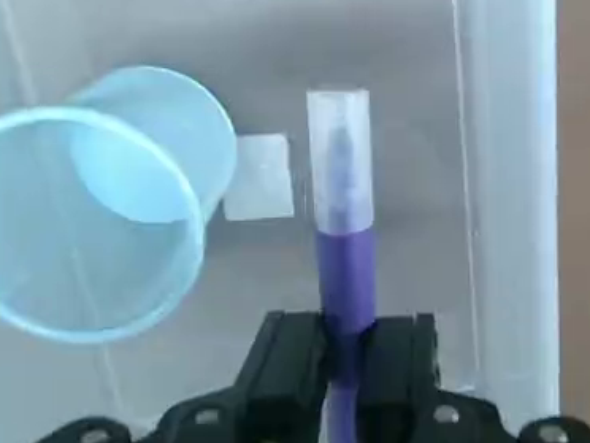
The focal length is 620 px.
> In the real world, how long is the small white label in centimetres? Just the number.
4.5
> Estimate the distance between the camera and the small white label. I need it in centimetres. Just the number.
31.3
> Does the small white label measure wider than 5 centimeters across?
No.
